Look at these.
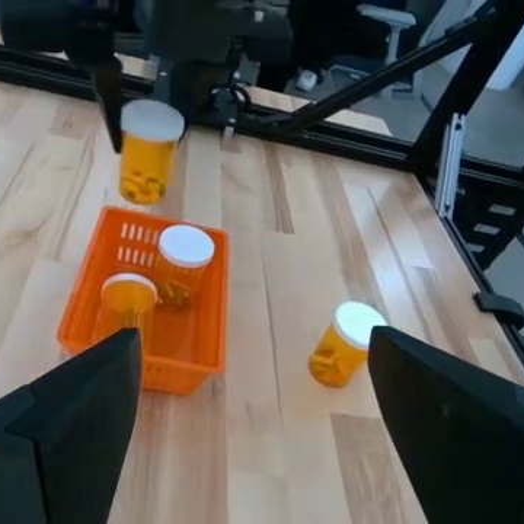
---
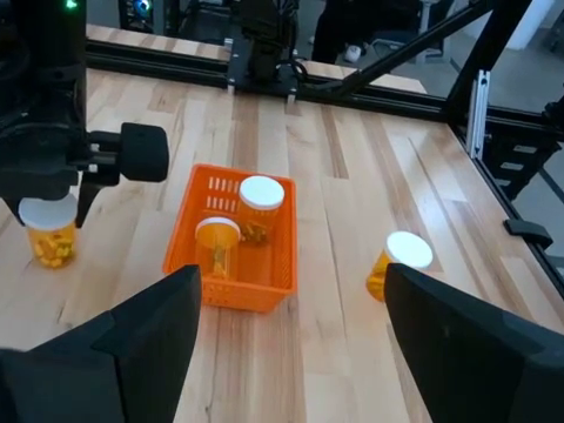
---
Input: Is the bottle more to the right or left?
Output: Left.
